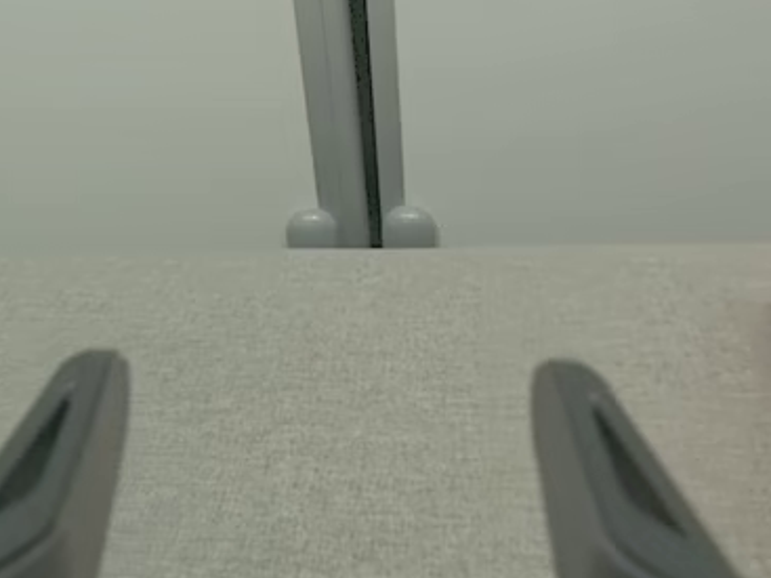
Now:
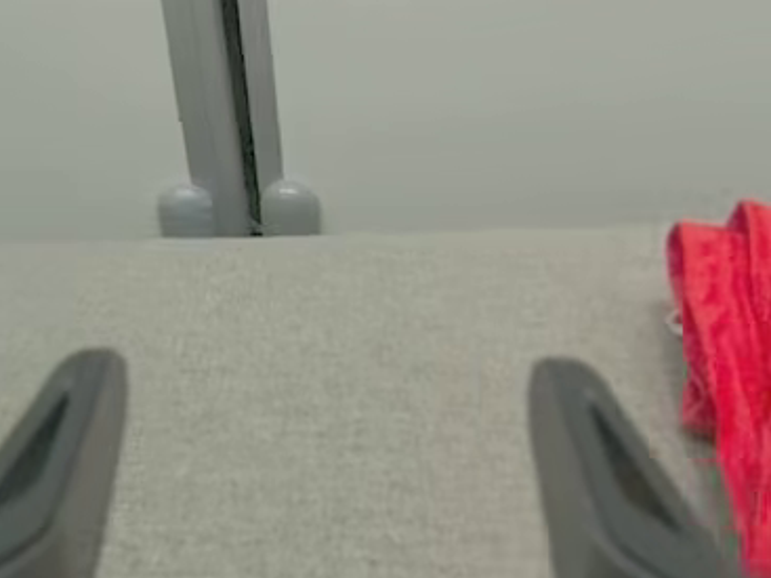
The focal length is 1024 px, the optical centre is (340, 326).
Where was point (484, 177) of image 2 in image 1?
[595, 204]
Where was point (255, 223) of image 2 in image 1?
[374, 243]
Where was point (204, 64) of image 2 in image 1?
[336, 96]
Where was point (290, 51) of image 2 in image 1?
[416, 85]
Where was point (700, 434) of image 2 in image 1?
out of view
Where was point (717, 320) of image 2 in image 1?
out of view
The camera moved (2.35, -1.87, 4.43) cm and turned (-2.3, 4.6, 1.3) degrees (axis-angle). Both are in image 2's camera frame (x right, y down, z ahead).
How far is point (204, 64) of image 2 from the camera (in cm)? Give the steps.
In image 1: (336, 96)
Lens distortion: small
Without the rotation = (336, 96) rotated by (2.3, -4.6, -1.3) degrees = (247, 53)
Disparity in x = 247 - 204 = 43 px
Pixels from centre = 247 - 340 = -93 px
Depth = (focal length * move right - pixels from centre * move ahead) / disparity = (1024 * 2.35 - (-93) * 4.43) / 43 = (2406.4 - (-411.99)) / 43 = 2818.39 / 43 = 65.5 cm
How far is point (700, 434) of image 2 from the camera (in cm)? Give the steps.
In image 1: out of view, so can't triangulate
Depth ~ 28.1 cm
